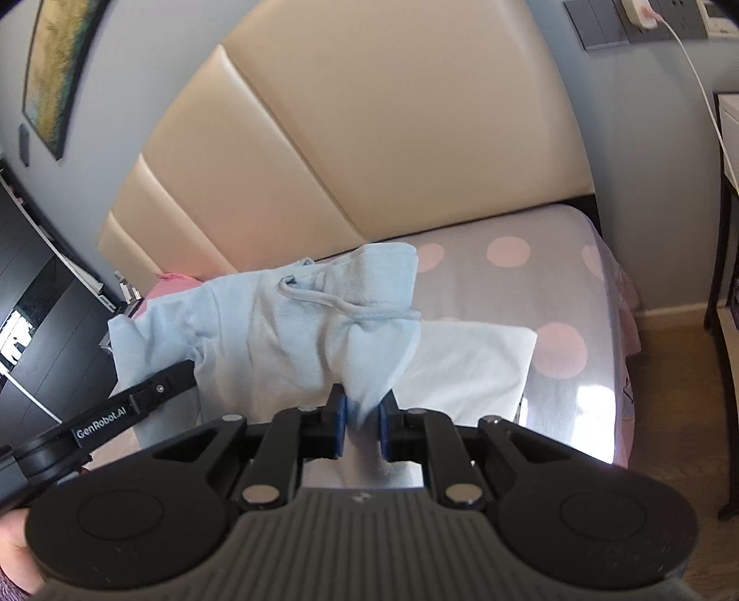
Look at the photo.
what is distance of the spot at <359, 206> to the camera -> 67.3cm
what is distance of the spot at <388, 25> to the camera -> 37.0cm
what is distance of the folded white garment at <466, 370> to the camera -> 27.3cm
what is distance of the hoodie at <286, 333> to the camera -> 16.0cm
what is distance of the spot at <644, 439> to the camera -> 56.0cm
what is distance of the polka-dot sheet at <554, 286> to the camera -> 40.8cm
